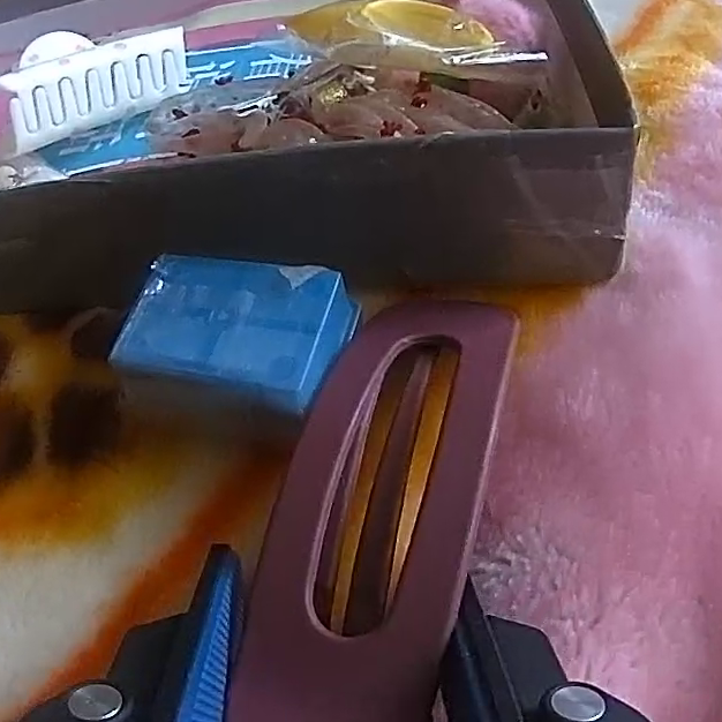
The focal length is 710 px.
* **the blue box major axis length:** 4.5 centimetres
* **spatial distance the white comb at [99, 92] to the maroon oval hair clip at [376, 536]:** 17.8 centimetres
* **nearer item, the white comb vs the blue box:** the blue box
